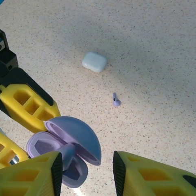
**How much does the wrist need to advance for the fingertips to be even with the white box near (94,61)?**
0.326m

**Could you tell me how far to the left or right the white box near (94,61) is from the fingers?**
0.021m to the right

